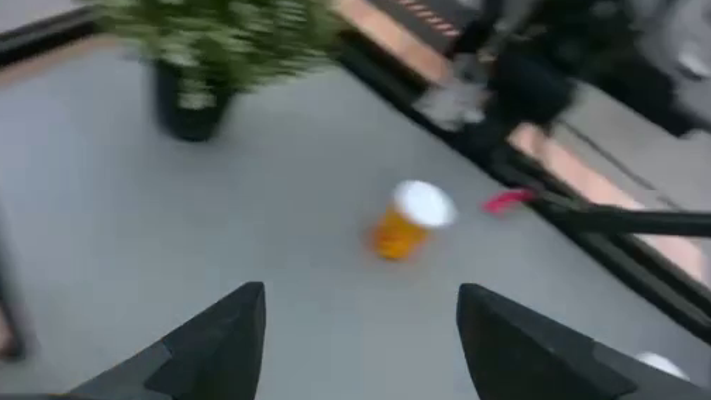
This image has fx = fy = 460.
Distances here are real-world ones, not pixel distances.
Q: How distant is point <310, 248> from point <155, 99>?
A: 7.1 inches.
Q: What's the straight distance from point <76, 331> over to the orange bottle near <407, 221>?
A: 9.8 inches.
Q: The orange bottle near <407, 221>: less than 31 inches from camera?
A: Yes.
Q: What's the distance to point <441, 78> from the camera position?
A: 23.7 inches.
Q: Answer this for the image: point <513, 202> closer to the camera than point <331, 397>?
A: No.
Q: Camera-to-point <554, 92> range?
A: 18.2 inches.
Q: Distance from camera: which is greater, point <76, 331> or point <155, 99>?
A: Point <155, 99>.
Q: Please compute the straight-line distance between point <331, 397> and point <441, 78>.
A: 17.0 inches.
